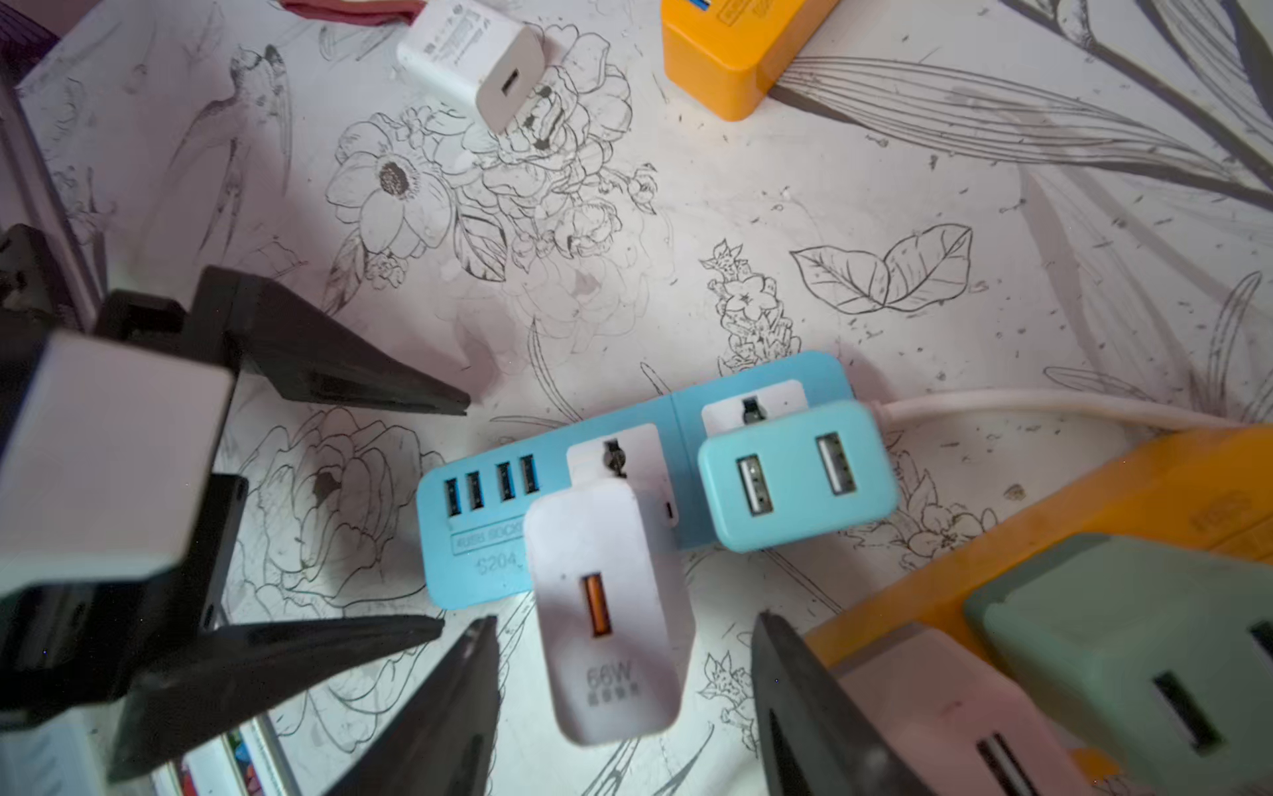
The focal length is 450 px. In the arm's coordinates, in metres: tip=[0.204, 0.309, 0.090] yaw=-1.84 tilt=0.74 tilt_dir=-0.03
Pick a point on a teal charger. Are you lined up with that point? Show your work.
Teal charger: pixel (797, 473)
Going straight down, the gripper lands at: (628, 646)
Error right in the picture ≈ 0.037 m
Error up in the picture ≈ 0.034 m
Picture right, in the arm's axes = (cos(yaw), sin(yaw)) = (cos(-1.84), sin(-1.84)) = (-0.266, -0.964)
Picture up, in the arm's axes = (-sin(yaw), cos(yaw)) = (0.964, -0.266)
Move = error right × picture right + error up × picture up = 0.037 × (-0.266, -0.964) + 0.034 × (0.964, -0.266) = (0.023, -0.045) m
Goal = tip + move = (0.204, 0.309) + (0.023, -0.045) = (0.227, 0.264) m
Length of the move = √(0.023² + (-0.045)²) = 0.051 m
Lined up (within 0.02 m)? 0.051 ≥ 0.02, so no
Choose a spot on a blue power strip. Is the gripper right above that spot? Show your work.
Blue power strip: pixel (475, 495)
Going straight down, the gripper lands at: (628, 646)
Error right in the picture ≈ -0.062 m
Error up in the picture ≈ 0.031 m
Picture right, in the arm's axes = (cos(yaw), sin(yaw)) = (cos(-1.84), sin(-1.84)) = (-0.266, -0.964)
Picture up, in the arm's axes = (-sin(yaw), cos(yaw)) = (0.964, -0.266)
Move = error right × picture right + error up × picture up = -0.062 × (-0.266, -0.964) + 0.031 × (0.964, -0.266) = (0.046, 0.052) m
Goal = tip + move = (0.204, 0.309) + (0.046, 0.052) = (0.250, 0.361) m
Length of the move = √(0.046² + 0.052²) = 0.069 m
Lined up (within 0.02 m)? 0.069 ≥ 0.02, so no
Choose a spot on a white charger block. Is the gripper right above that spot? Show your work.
White charger block: pixel (475, 56)
Going straight down, the gripper lands at: (628, 646)
Error right in the picture ≈ -0.087 m
Error up in the picture ≈ 0.222 m
Picture right, in the arm's axes = (cos(yaw), sin(yaw)) = (cos(-1.84), sin(-1.84)) = (-0.266, -0.964)
Picture up, in the arm's axes = (-sin(yaw), cos(yaw)) = (0.964, -0.266)
Move = error right × picture right + error up × picture up = -0.087 × (-0.266, -0.964) + 0.222 × (0.964, -0.266) = (0.237, 0.025) m
Goal = tip + move = (0.204, 0.309) + (0.237, 0.025) = (0.441, 0.334) m
Length of the move = √(0.237² + 0.025²) = 0.238 m
Lined up (within 0.02 m)? 0.238 ≥ 0.02, so no
